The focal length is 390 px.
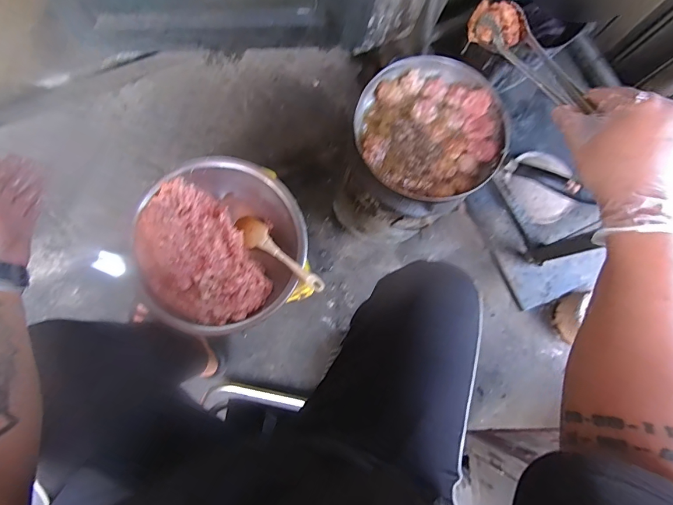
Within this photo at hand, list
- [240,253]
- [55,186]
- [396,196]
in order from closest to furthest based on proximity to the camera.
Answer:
[240,253], [396,196], [55,186]

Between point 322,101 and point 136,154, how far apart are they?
1.719 ft

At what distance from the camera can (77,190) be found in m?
0.956

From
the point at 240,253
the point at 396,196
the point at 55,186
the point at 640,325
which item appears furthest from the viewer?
the point at 55,186

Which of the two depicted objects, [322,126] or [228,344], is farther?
[322,126]

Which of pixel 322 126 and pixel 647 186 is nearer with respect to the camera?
pixel 647 186

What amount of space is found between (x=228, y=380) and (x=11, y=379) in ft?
1.984

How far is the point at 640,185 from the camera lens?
0.350 meters

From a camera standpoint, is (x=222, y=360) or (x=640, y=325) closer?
(x=640, y=325)

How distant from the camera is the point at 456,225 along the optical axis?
1.071 m

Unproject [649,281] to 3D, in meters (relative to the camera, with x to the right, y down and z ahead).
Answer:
(0.245, 0.023, 0.340)

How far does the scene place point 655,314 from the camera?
1.099 feet

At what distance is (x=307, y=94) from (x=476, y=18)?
2.134 ft

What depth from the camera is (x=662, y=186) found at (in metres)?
0.353

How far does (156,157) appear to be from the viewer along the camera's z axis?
0.997 m

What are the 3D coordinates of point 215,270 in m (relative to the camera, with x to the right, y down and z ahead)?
(-0.213, 0.032, 0.664)

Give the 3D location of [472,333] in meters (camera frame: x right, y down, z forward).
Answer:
(0.187, 0.114, 0.577)

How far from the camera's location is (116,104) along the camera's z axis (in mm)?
952

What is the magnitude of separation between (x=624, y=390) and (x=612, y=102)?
0.245 metres

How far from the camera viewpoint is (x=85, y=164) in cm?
96.0

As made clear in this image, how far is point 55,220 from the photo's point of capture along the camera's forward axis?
94.6cm

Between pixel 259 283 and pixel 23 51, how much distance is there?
0.909 m

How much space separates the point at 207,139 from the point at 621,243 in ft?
2.969
